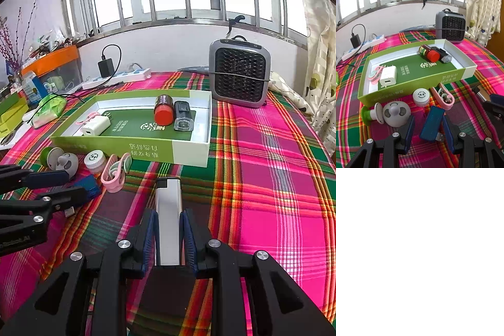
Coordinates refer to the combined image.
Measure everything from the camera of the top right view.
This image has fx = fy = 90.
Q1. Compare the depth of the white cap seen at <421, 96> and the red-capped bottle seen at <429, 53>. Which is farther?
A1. the red-capped bottle

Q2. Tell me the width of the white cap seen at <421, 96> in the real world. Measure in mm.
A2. 26 millimetres

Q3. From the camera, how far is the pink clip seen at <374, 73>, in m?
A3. 0.163 metres

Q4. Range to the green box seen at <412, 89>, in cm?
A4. 14.8 centimetres

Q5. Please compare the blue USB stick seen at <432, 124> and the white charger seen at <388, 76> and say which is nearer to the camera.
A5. the blue USB stick

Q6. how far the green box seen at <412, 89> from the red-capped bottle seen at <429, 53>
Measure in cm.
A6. 10.4 centimetres

